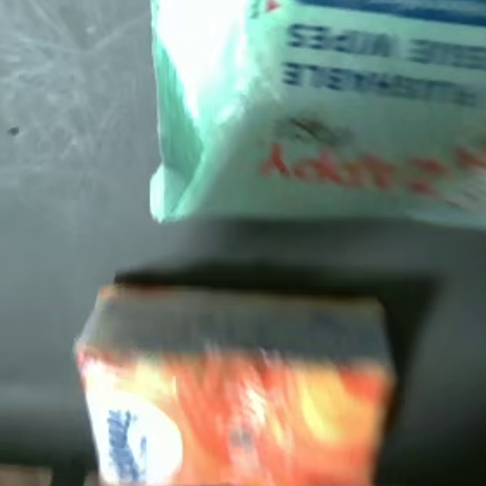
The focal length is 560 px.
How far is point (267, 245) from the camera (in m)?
0.14
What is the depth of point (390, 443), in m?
0.17
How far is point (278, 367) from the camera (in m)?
0.13
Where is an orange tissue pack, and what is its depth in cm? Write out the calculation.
Pixel: (236, 381)
Edges: (85, 389), (388, 400)
Span in the image = sqrt((388 - 85)**2 + (400 - 389)**2) = 303 px
Physical span ~ 7.1 cm
Distance from the camera = focal length * physical span / span in the image = 560 * 7.1 / 303 = 13.1 cm
